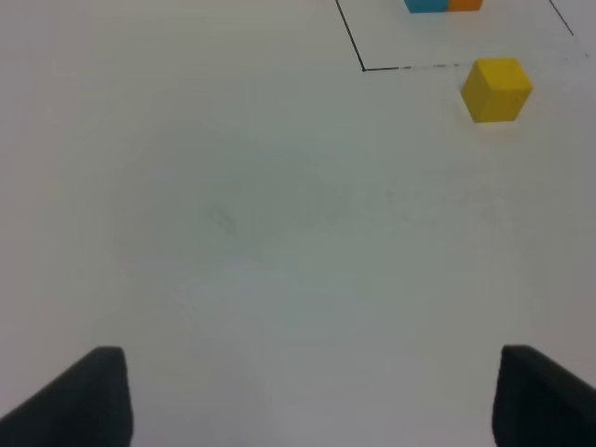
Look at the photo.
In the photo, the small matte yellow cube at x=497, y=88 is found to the right of the gripper.
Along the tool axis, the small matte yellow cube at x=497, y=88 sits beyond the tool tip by 38 centimetres.
